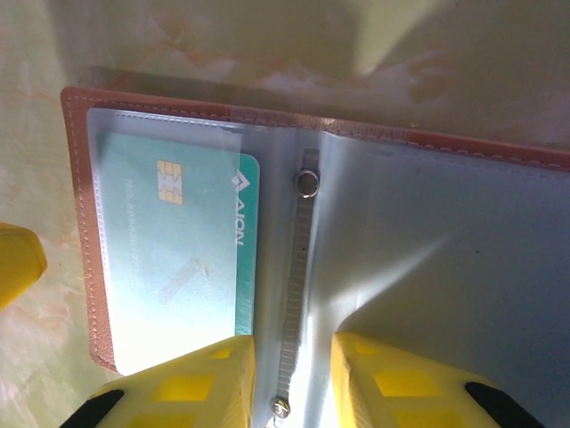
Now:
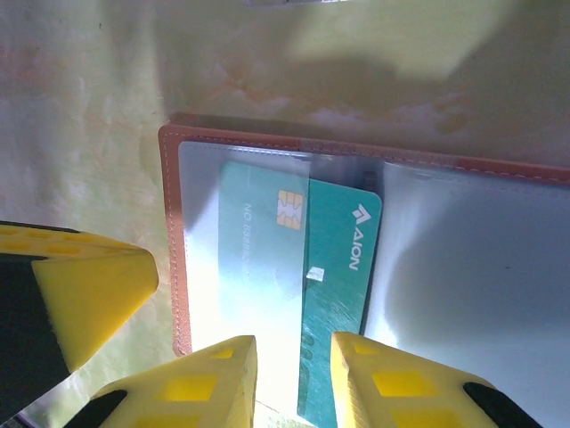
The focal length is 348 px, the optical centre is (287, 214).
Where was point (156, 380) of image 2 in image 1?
on the gripper
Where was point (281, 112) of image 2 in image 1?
[228, 78]
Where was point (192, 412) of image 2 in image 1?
on the gripper
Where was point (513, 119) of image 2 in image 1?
[501, 83]
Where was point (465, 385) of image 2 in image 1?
on the gripper
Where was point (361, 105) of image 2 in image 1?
[321, 68]
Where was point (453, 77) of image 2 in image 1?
[431, 30]
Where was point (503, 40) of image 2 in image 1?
out of view
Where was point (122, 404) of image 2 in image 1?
on the gripper
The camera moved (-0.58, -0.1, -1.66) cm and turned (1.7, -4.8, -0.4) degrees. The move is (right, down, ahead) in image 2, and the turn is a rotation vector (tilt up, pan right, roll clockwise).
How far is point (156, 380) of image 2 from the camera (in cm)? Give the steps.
In image 1: it moves with the camera, so can't triangulate
Depth by eye ~ 6.7 cm
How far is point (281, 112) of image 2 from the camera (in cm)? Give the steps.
In image 1: (228, 78)
Lens distortion: small
With the camera's turn undone = (228, 78) rotated by (-1.7, 4.8, 0.4) degrees = (259, 91)
Shift in x = 259 - 281 = -22 px
Pixels from centre = 259 - 287 = -28 px
Depth = (focal length * move right - pixels from centre * move ahead) / shift = (348 * (-0.58) - (-28) * (-1.66)) / (-22) = (-201.84 - 46.48) / (-22) = -248.32 / (-22) = 11.3 cm
